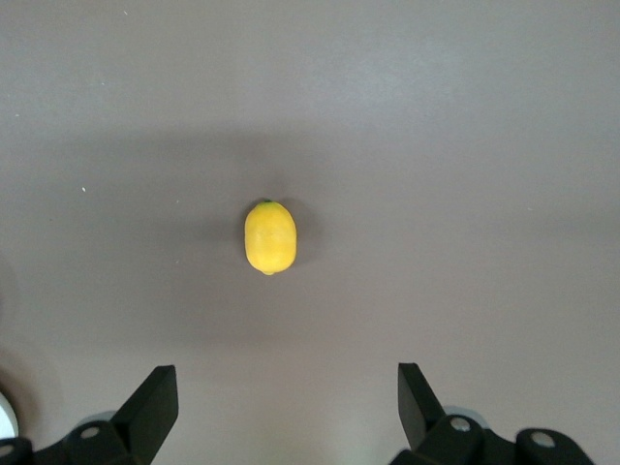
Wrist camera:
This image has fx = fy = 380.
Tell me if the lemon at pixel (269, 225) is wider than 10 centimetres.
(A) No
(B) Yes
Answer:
A
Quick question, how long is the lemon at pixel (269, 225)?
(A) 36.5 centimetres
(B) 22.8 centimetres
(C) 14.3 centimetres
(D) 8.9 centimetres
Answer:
D
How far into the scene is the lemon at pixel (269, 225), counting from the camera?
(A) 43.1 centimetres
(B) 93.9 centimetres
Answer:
A
